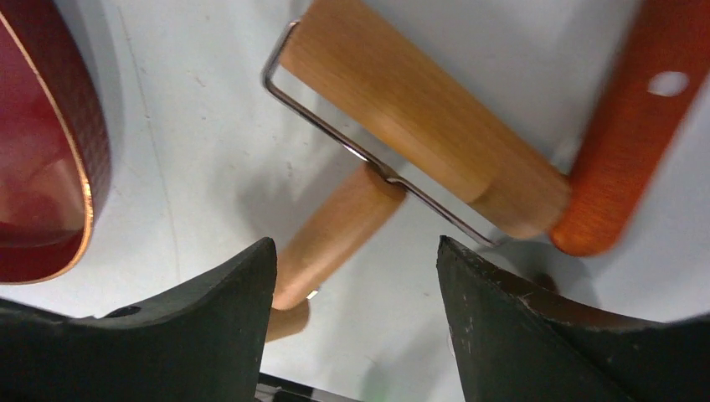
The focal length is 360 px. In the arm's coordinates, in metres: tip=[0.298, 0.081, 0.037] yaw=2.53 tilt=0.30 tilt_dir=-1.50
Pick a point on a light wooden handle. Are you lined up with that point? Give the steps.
Light wooden handle: pixel (366, 200)
Going straight down, the gripper lands at: (356, 243)
Offset right in the image ≈ 0.003 m
Offset up in the image ≈ 0.019 m
Image right, in the arm's axes = (cos(yaw), sin(yaw)) = (cos(2.53), sin(2.53)) = (-0.819, 0.574)
Image up, in the arm's axes = (-sin(yaw), cos(yaw)) = (-0.574, -0.819)
Move = offset right × image right + offset up × image up = 0.003 × (-0.819, 0.574) + 0.019 × (-0.574, -0.819) = (-0.013, -0.014) m
Target = tip + move = (0.298, 0.081) + (-0.013, -0.014) = (0.285, 0.067) m
Distance to move = √((-0.013)² + (-0.014)²) = 0.019 m
Lined up (within 0.02 m)? 0.019 < 0.02, so yes
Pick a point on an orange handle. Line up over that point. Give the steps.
Orange handle: pixel (637, 117)
Going straight down, the gripper lands at: (356, 243)
Offset right in the image ≈ 0.088 m
Offset up in the image ≈ 0.058 m
Image right, in the arm's axes = (cos(yaw), sin(yaw)) = (cos(2.53), sin(2.53)) = (-0.819, 0.574)
Image up, in the arm's axes = (-sin(yaw), cos(yaw)) = (-0.574, -0.819)
Move = offset right × image right + offset up × image up = 0.088 × (-0.819, 0.574) + 0.058 × (-0.574, -0.819) = (-0.105, 0.003) m
Target = tip + move = (0.298, 0.081) + (-0.105, 0.003) = (0.193, 0.084) m
Distance to move = √((-0.105)² + 0.003²) = 0.105 m
Lined up before moving (within 0.02 m)? 0.105 ≥ 0.02, so no
